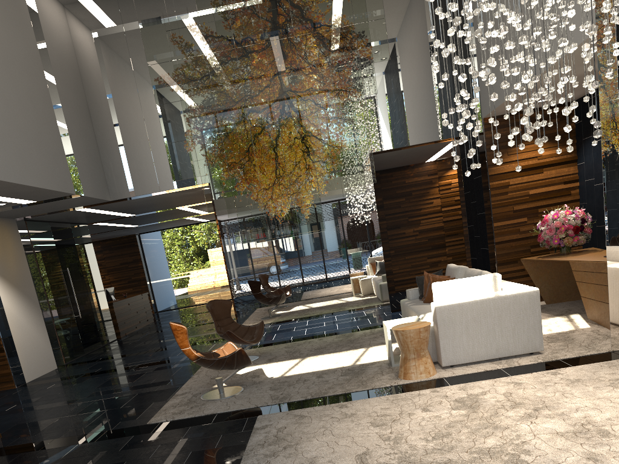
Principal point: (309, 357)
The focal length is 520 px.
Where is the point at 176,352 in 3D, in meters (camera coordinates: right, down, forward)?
(-2.39, -0.08, 9.35)

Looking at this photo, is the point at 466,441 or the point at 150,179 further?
the point at 150,179

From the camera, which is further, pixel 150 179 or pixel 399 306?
pixel 399 306

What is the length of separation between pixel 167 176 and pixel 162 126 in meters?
1.14

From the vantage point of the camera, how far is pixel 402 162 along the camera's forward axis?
11.1 meters

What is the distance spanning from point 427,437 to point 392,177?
30.8ft

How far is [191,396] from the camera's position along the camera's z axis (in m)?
6.02

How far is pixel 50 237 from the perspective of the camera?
10.5 metres

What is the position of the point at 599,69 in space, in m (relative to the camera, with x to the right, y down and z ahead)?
(2.47, -2.45, 4.43)

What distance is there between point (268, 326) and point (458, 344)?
4960 millimetres

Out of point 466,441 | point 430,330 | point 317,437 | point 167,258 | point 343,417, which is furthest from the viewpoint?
point 167,258

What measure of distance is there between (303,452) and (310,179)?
5.59 metres

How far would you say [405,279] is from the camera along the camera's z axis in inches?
484

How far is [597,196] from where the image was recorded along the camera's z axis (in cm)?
722

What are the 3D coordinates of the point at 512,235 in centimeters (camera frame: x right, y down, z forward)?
(307, -183, 787)

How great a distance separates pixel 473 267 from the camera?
30.3 feet

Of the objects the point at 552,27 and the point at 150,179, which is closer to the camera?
the point at 552,27

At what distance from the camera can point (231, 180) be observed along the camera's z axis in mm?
8222

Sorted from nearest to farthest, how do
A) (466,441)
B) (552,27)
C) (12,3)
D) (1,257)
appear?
(552,27)
(466,441)
(12,3)
(1,257)

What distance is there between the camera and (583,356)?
499 cm

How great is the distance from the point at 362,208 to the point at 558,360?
514 centimetres

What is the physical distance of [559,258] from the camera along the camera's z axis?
6747 millimetres

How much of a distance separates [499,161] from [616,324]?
95.4 inches
